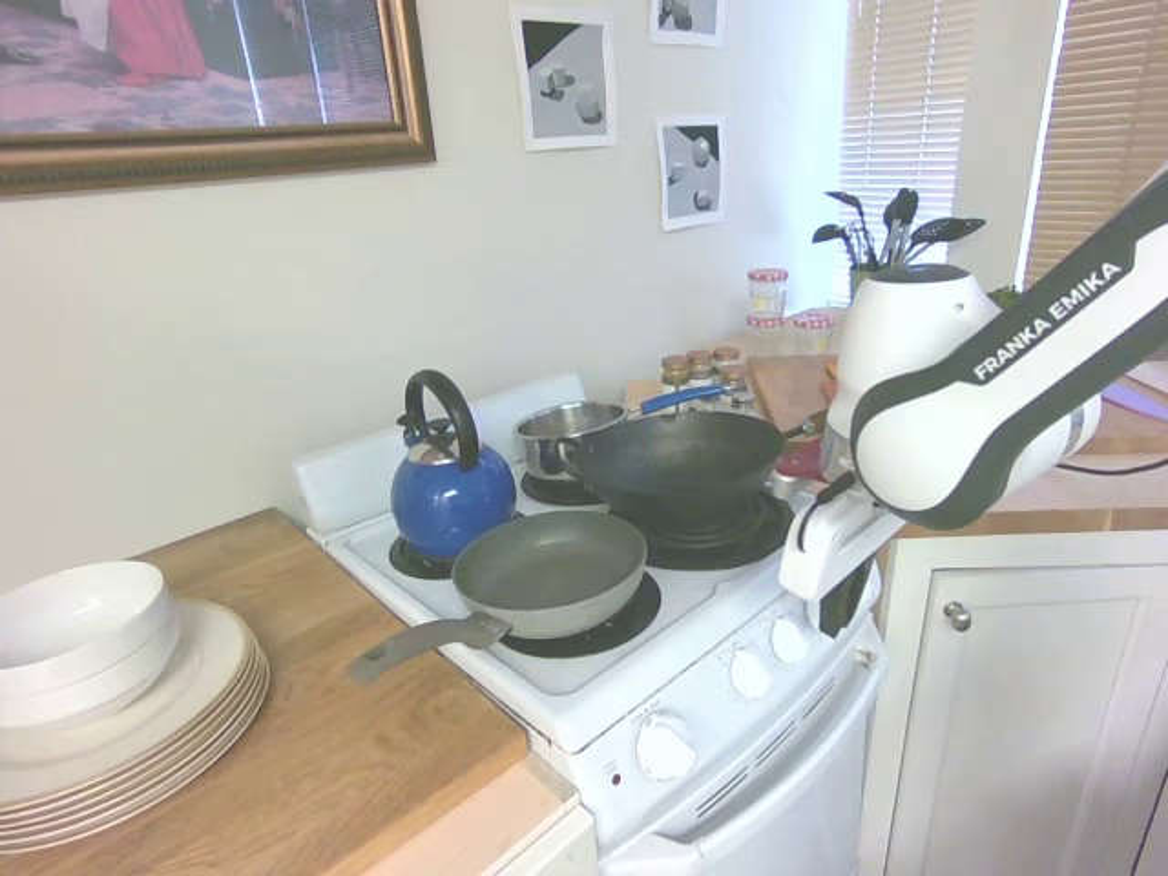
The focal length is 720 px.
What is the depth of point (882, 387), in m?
0.45
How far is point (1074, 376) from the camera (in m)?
0.36
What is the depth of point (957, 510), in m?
0.42
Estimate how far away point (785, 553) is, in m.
0.58
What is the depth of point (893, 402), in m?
0.43
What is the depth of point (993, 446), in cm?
39.6
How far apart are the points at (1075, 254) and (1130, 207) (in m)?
0.03
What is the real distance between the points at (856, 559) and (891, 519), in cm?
5.6
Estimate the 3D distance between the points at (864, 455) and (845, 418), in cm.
11.8
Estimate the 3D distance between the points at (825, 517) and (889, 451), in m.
0.13
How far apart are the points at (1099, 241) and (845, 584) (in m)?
0.38
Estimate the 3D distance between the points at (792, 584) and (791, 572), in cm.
1.1
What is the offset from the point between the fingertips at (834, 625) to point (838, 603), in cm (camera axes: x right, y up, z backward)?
-0.8, 2.8, 3.1
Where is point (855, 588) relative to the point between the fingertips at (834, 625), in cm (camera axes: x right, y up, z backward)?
0.6, 4.3, 3.5
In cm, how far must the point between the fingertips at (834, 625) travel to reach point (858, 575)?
7.0
